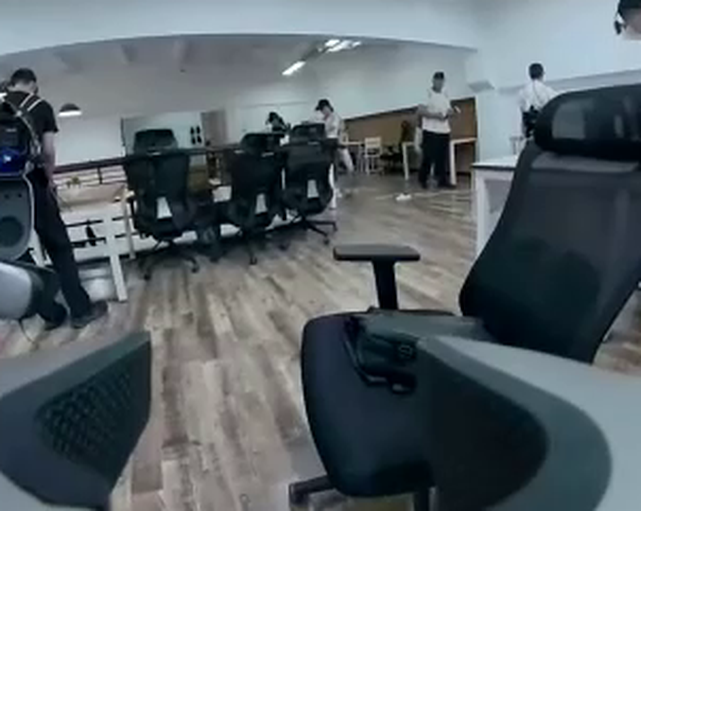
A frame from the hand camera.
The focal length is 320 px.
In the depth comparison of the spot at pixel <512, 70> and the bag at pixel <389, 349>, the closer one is the bag at pixel <389, 349>.
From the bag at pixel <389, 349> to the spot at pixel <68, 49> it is 3.70 m.
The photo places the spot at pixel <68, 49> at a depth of 2.13 m.
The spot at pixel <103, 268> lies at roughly 2.61 m from the camera.
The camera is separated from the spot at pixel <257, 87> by 4.57 m.
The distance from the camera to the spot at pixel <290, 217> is 3.60 m.
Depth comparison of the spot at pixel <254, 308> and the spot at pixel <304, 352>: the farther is the spot at pixel <254, 308>.
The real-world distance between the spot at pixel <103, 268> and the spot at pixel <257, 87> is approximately 3.63 m.
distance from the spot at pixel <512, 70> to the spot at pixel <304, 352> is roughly 5.23 m
